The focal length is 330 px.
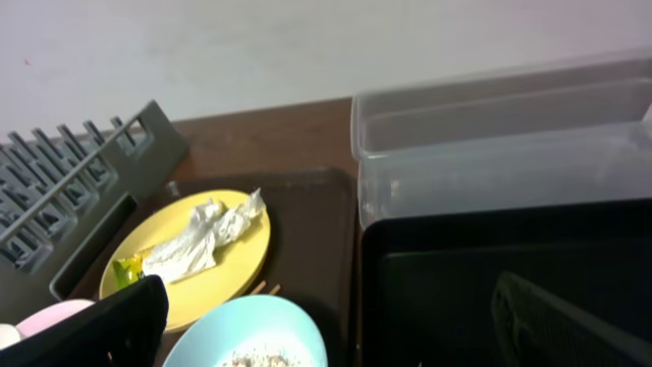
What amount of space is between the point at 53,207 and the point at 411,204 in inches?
15.47

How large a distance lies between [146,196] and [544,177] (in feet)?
1.662

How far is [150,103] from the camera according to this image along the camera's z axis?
0.511m

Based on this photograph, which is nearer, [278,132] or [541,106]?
[541,106]

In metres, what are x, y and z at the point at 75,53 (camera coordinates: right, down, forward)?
(-0.469, -0.244, 0.621)

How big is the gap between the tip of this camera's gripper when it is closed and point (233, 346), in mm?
213

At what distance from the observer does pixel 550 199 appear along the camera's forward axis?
32.9 cm

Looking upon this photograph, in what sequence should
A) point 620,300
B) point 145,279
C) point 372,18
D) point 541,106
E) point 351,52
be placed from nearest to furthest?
point 145,279, point 620,300, point 541,106, point 372,18, point 351,52

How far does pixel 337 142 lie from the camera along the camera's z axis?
503mm

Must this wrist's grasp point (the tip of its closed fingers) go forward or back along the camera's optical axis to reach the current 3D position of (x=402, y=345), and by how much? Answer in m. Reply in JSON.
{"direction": "forward", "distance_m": 0.163}

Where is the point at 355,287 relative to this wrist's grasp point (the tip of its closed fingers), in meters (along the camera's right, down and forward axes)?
(0.030, 0.062, 0.207)

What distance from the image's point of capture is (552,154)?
348 mm

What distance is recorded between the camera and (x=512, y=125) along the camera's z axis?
0.384 meters

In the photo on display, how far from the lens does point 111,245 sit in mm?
404

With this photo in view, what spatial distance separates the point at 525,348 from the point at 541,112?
0.369m

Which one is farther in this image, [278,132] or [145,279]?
[278,132]

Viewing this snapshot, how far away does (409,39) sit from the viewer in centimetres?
53.8

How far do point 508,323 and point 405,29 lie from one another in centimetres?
53.1

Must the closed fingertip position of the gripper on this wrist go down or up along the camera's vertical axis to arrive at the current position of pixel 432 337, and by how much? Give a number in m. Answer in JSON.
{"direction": "down", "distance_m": 0.087}

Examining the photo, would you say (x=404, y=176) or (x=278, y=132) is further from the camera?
(x=278, y=132)

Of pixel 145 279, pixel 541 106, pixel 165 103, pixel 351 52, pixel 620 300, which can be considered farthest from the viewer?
pixel 165 103

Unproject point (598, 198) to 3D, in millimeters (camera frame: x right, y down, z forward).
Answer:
(271, 16, 321)

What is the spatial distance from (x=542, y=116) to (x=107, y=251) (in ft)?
1.760

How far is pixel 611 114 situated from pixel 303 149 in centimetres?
37.9

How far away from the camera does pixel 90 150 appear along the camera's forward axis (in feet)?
1.976

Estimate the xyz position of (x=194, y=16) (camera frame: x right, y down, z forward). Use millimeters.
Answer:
(-217, -279, 554)

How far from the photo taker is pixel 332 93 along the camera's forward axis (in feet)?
2.010
